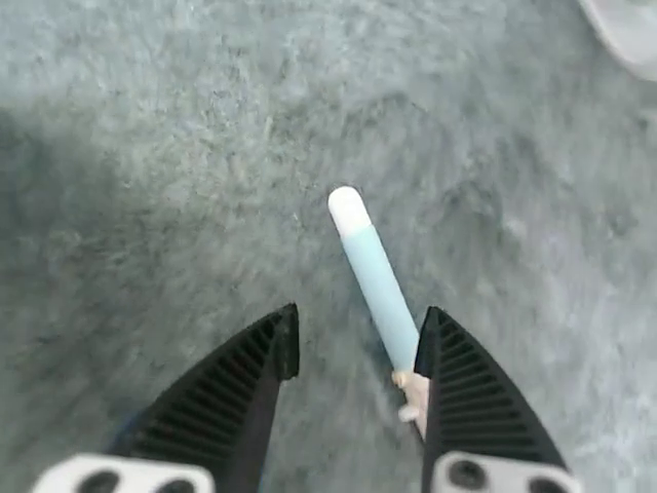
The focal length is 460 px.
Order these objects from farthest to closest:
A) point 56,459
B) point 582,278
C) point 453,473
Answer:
point 582,278
point 56,459
point 453,473

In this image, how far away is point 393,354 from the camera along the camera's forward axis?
0.515 feet

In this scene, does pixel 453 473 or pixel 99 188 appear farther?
pixel 99 188

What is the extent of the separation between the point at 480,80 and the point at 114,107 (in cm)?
13.1

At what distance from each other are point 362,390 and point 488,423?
7.2 centimetres

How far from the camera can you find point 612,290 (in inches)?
7.28

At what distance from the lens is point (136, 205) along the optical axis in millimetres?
143

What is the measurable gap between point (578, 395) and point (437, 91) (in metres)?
0.13

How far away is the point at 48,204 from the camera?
0.14 meters

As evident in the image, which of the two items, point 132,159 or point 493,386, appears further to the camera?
point 132,159

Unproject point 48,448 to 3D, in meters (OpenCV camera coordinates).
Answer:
(-0.082, 0.057, 0.132)

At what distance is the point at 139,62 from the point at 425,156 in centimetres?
10.1

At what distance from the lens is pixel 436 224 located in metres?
0.17

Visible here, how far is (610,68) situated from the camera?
19.7 cm

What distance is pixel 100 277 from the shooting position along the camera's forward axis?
0.14 metres

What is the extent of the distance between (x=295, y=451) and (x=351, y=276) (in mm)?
59

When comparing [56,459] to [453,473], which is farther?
[56,459]

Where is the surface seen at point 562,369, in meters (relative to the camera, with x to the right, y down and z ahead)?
(0.085, 0.046, 0.176)

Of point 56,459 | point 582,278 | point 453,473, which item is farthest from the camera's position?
point 582,278

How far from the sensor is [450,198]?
0.559 ft

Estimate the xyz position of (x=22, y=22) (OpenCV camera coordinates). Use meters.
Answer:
(-0.096, -0.069, 0.140)

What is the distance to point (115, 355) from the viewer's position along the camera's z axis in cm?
13.8

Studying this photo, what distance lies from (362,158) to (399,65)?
0.127 feet
